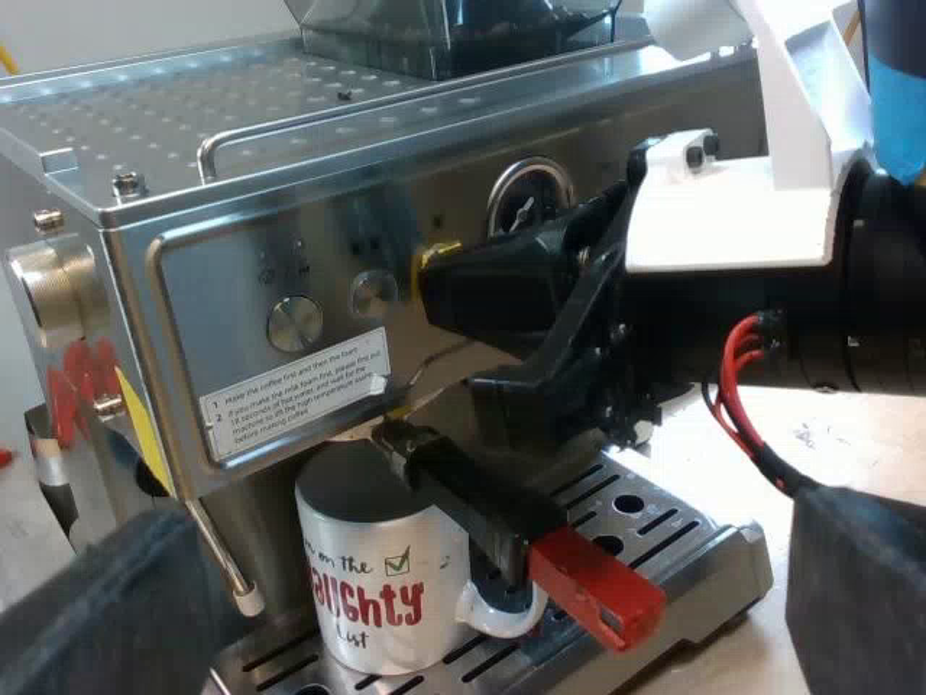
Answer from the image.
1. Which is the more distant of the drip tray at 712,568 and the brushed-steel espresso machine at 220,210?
The drip tray.
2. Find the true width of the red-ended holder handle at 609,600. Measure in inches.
0.9in.
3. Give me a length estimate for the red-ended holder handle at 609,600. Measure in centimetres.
4.7cm.
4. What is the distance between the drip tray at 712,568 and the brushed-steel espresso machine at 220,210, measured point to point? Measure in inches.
13.8in.
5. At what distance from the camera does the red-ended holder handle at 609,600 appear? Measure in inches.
11.0in.
